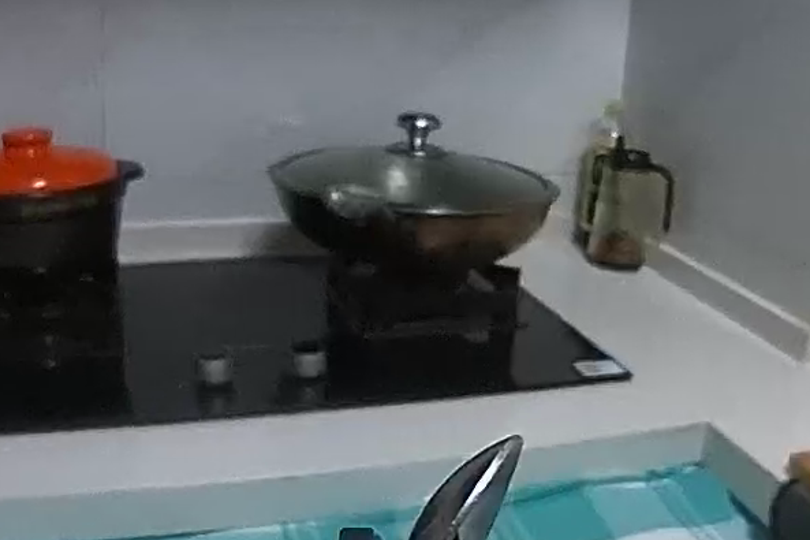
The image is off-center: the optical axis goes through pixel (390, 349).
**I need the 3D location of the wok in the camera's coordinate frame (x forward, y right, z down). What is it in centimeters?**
82.3, 2.1, -13.5

